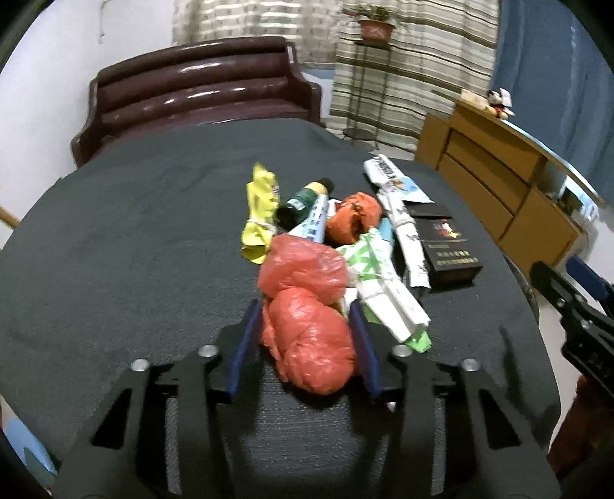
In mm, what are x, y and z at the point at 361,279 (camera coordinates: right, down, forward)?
(32, 18, 136)

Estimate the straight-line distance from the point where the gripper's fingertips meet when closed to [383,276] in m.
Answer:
0.048

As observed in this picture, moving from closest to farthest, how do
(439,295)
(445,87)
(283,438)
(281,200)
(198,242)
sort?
(283,438) < (439,295) < (198,242) < (281,200) < (445,87)

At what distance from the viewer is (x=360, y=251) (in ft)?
0.474

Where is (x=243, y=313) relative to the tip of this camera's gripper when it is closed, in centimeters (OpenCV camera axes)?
(-4.0, 0.6, 1.1)

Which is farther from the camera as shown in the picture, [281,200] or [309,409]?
[281,200]

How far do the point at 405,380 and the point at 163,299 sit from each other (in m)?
0.154

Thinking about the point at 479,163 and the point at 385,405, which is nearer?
the point at 385,405

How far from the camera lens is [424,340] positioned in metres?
0.121

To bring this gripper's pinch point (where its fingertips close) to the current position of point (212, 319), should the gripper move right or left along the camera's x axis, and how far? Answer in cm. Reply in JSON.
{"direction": "left", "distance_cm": 6.0}

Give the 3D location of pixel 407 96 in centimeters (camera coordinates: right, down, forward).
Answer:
(83.8, -126.2, 155.5)

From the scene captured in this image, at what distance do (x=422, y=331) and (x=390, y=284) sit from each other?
3.4cm

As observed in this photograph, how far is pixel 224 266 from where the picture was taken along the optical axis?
0.549ft

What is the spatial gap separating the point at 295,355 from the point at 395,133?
2163mm

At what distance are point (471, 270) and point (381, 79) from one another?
78.77 inches

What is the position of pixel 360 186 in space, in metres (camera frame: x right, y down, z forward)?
(0.061, -0.070, 0.258)

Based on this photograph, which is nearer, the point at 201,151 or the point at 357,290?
the point at 357,290

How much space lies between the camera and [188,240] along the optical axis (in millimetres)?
183

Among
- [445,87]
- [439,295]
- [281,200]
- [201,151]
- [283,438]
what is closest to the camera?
[283,438]

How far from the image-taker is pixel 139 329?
12.2cm

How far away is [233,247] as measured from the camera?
0.596ft

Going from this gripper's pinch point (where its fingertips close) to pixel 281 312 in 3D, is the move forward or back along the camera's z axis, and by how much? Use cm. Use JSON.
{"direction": "back", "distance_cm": 2.6}

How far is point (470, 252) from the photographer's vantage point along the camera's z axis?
0.162 m

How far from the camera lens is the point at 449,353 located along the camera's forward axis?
0.406 ft

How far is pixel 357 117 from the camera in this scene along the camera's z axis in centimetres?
182.5

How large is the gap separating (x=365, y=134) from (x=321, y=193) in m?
1.837

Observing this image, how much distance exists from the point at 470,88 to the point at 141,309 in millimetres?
2206
